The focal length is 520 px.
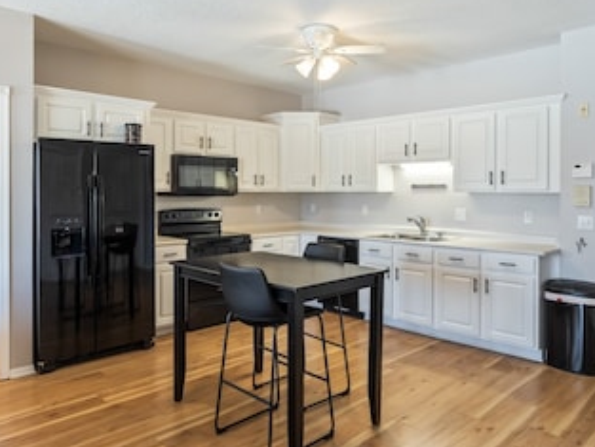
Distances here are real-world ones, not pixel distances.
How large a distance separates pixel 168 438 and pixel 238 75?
395 centimetres

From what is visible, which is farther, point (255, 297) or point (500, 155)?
point (500, 155)

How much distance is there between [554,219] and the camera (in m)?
4.58

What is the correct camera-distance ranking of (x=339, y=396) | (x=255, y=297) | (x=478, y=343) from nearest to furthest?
(x=255, y=297) < (x=339, y=396) < (x=478, y=343)

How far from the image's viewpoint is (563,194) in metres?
4.12

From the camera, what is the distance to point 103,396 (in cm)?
356

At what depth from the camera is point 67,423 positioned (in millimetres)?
3197

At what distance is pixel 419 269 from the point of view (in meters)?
4.82

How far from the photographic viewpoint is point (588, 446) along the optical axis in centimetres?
288

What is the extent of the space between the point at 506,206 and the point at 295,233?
2.25m

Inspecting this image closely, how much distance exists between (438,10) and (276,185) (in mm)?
3044

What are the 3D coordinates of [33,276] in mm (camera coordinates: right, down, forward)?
(-1908, 363, 3923)

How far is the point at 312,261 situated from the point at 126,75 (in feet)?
9.93

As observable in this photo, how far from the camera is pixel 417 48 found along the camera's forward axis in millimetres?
4562

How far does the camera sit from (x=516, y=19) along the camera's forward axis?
12.5ft

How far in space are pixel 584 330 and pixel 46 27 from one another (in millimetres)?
4696

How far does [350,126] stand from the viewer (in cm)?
577

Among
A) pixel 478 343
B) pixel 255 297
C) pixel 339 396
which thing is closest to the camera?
pixel 255 297

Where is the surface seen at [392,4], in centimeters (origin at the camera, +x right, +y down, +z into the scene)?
(67, -153, 349)

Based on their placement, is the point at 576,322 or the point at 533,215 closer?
the point at 576,322

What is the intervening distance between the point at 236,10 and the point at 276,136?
2550 millimetres

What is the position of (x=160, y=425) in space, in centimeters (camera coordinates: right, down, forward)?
(-77, 113, 315)

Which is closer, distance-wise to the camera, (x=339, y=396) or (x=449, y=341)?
(x=339, y=396)
